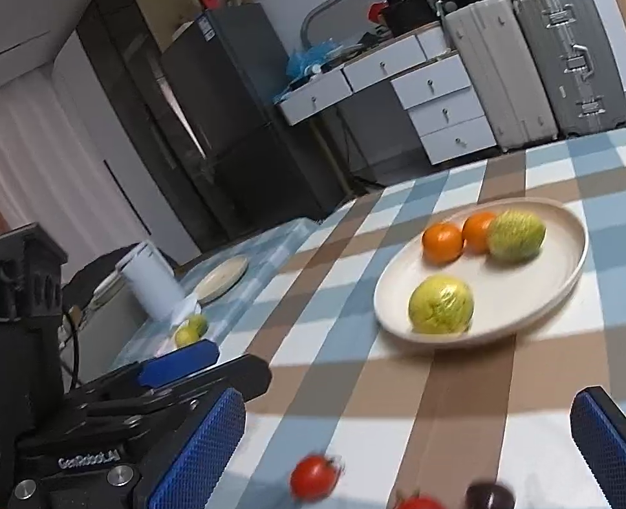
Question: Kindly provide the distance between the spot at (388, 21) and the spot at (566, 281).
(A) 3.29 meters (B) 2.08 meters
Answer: B

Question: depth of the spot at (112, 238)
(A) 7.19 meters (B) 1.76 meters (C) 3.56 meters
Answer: C

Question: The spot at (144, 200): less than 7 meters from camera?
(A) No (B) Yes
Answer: B

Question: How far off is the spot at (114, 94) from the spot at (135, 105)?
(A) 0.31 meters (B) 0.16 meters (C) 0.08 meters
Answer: A

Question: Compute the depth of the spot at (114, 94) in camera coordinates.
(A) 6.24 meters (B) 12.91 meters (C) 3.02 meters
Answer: C

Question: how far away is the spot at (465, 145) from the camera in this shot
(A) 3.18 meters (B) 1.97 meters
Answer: B

